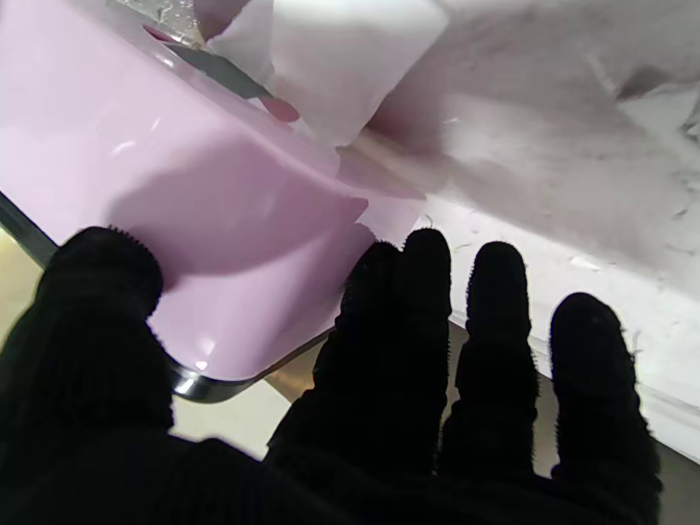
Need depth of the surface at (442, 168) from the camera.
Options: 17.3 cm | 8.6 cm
17.3 cm

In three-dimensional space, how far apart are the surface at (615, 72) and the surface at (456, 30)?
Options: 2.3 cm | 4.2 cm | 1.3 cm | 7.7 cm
4.2 cm

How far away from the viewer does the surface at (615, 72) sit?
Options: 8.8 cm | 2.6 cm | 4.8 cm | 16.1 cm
8.8 cm

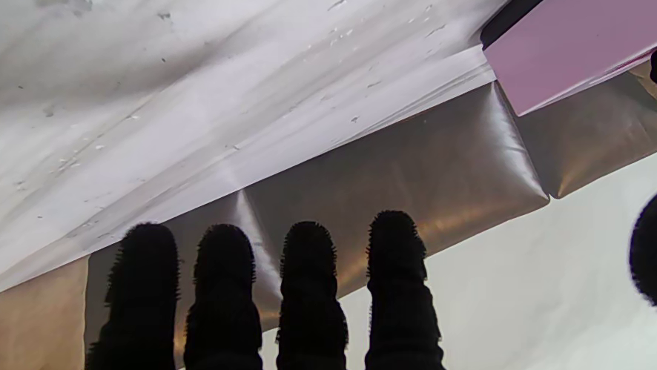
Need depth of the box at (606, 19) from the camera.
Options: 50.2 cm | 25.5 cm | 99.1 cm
25.5 cm

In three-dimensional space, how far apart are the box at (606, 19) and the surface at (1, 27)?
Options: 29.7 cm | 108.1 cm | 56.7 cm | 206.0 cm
29.7 cm

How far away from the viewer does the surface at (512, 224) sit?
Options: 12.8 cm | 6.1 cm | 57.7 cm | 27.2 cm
57.7 cm

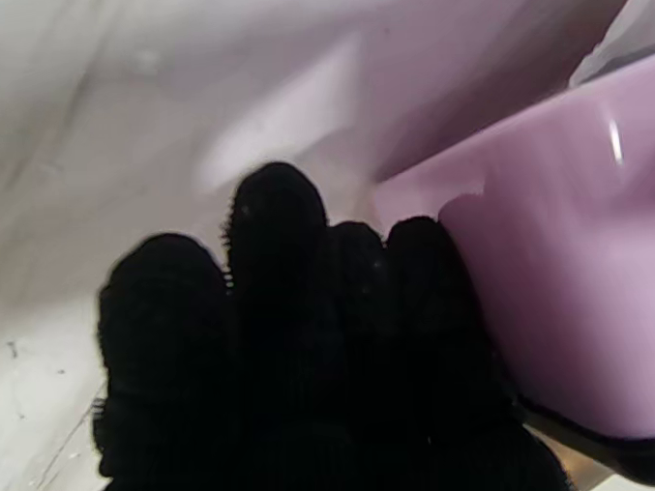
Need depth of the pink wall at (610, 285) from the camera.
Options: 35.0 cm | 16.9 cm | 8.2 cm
8.2 cm

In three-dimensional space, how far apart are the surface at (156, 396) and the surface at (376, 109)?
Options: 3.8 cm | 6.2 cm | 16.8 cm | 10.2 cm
10.2 cm

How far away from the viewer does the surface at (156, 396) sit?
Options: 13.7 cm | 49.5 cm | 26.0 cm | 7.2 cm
7.2 cm

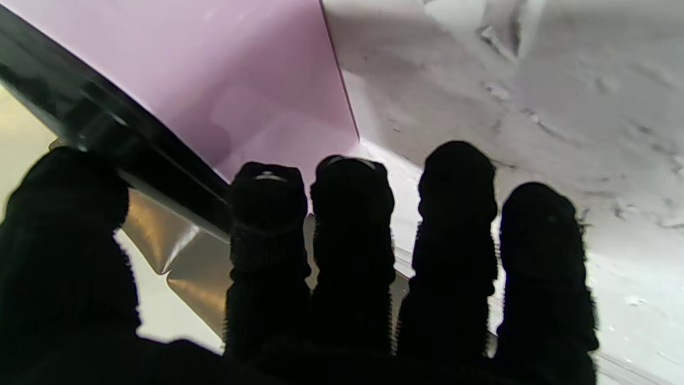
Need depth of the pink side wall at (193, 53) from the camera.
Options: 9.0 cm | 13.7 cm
9.0 cm

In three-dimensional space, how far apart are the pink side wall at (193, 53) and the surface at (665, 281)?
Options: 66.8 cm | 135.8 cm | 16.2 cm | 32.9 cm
16.2 cm

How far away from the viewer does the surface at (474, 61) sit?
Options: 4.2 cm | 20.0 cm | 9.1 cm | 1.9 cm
9.1 cm

